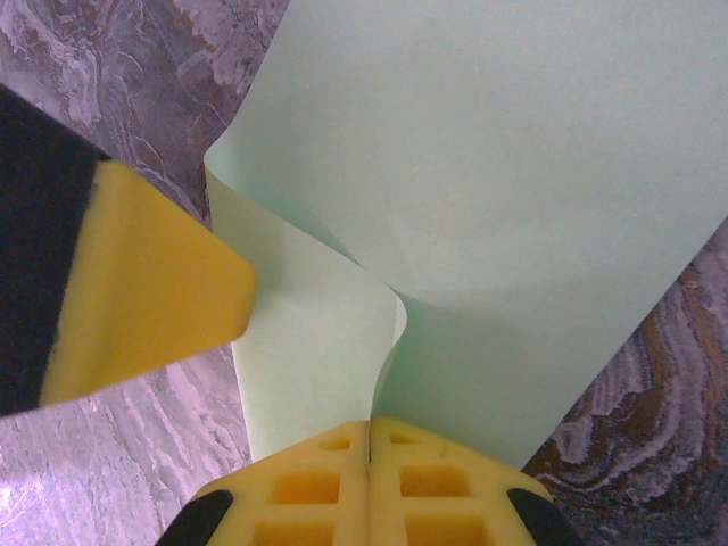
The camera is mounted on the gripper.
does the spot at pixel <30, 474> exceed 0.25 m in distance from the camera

No.

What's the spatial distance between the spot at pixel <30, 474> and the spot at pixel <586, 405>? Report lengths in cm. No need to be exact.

19 cm.

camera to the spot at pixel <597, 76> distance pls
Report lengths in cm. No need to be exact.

7 cm.

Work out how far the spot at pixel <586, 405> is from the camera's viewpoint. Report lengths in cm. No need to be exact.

8 cm.

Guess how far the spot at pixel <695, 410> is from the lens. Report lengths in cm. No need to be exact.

7 cm.

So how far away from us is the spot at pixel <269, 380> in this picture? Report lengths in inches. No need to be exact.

4 in.

